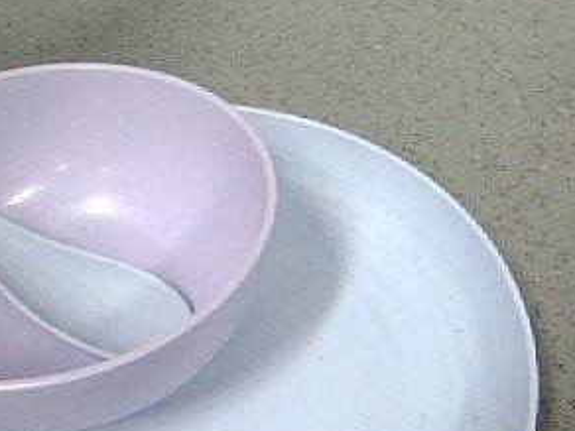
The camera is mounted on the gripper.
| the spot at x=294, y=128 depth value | 0.36 m. |
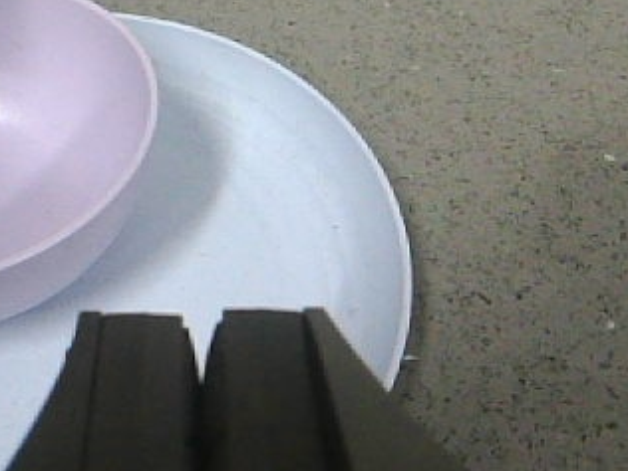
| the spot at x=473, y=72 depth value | 0.41 m. |
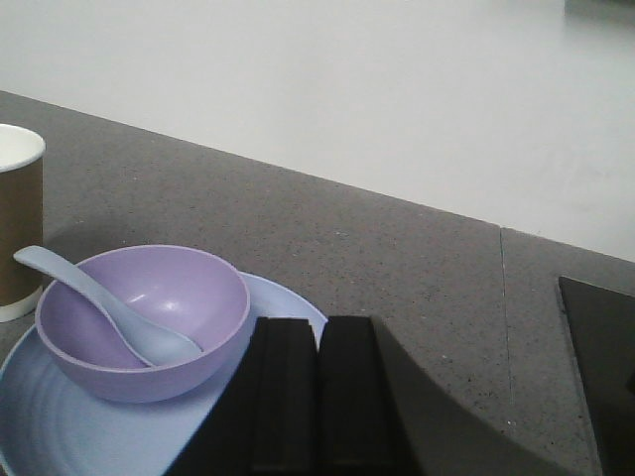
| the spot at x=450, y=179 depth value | 0.65 m. |
